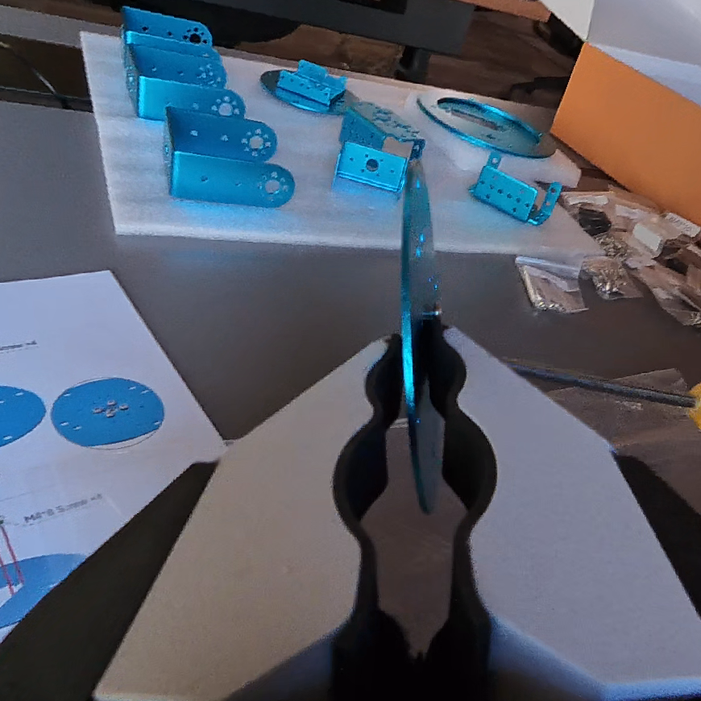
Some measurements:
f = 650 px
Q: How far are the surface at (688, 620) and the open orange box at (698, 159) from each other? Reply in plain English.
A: The estimated distance from the open orange box at (698, 159) to the surface at (688, 620) is 20.8 in.
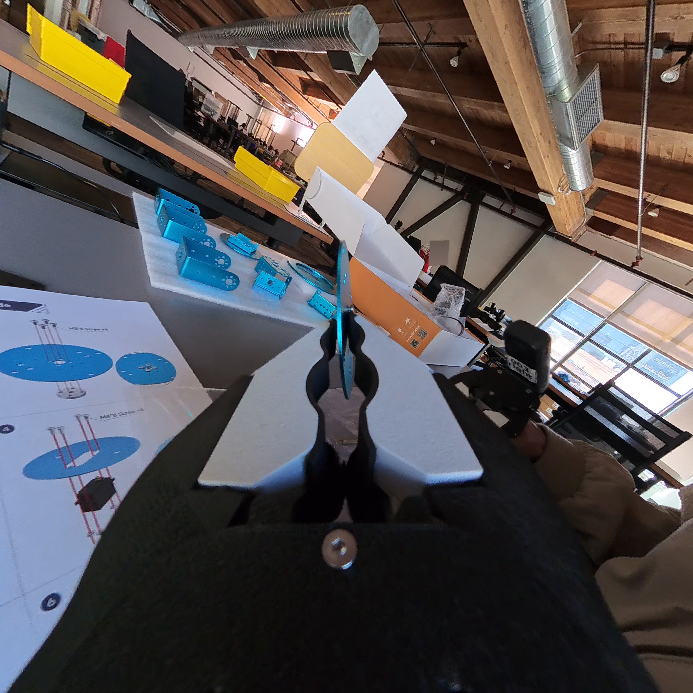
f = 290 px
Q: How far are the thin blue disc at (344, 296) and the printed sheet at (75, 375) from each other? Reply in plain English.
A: The estimated distance from the printed sheet at (75, 375) to the thin blue disc at (344, 296) is 6.7 in.
